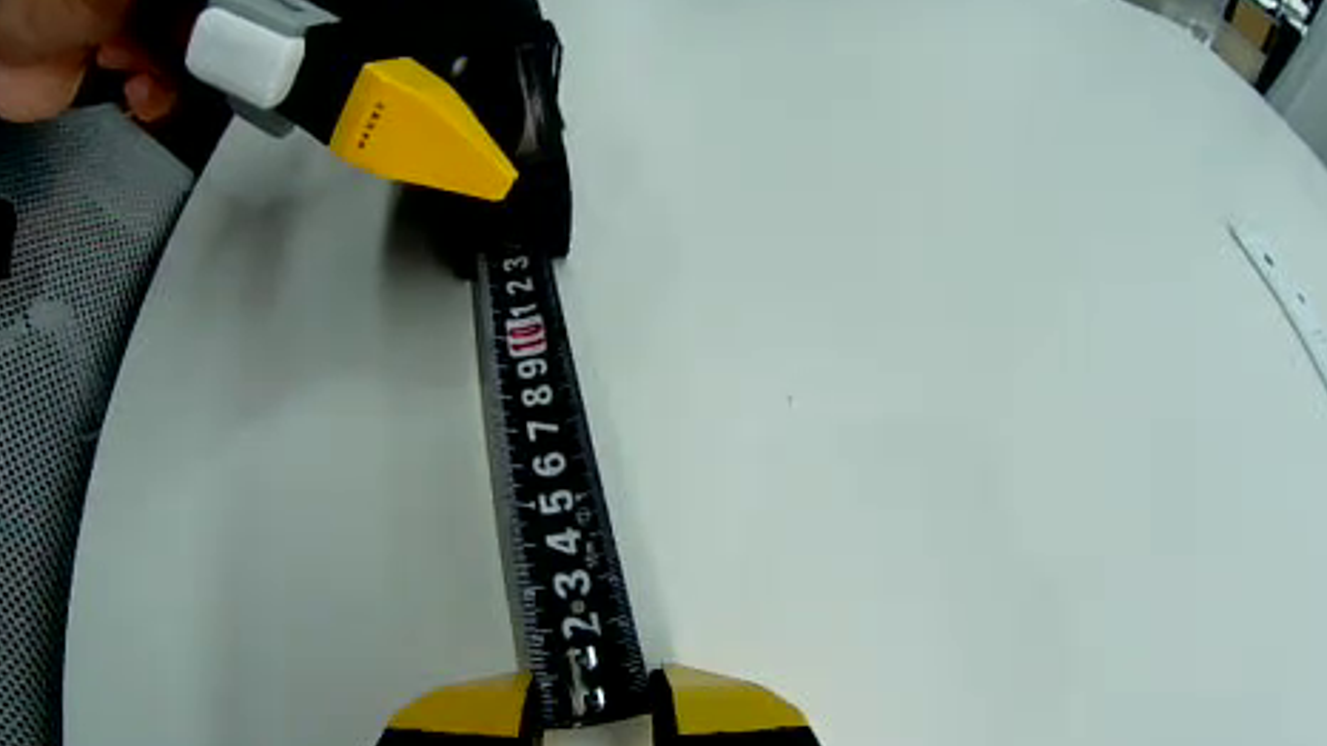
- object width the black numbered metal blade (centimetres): 2.5
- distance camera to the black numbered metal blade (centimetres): 12.4
